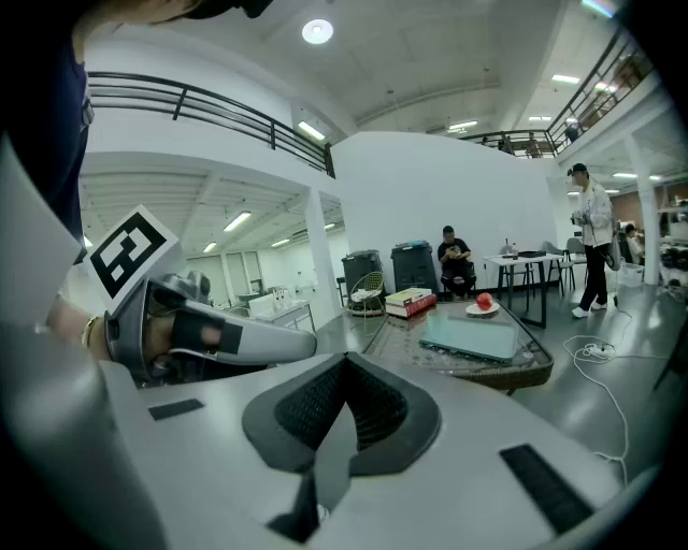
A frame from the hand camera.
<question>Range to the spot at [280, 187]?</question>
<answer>Approximately 7.8 feet</answer>
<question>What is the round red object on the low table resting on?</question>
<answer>a white plate</answer>
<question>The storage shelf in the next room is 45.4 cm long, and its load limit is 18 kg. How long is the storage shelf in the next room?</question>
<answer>45.4 cm</answer>
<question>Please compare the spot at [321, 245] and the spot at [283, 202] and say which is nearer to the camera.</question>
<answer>The spot at [321, 245]</answer>
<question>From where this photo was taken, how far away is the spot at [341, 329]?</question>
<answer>Approximately 7.8 feet</answer>
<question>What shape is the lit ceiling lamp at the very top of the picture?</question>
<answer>round</answer>
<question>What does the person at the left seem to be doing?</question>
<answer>operating a hand-held gripper device</answer>
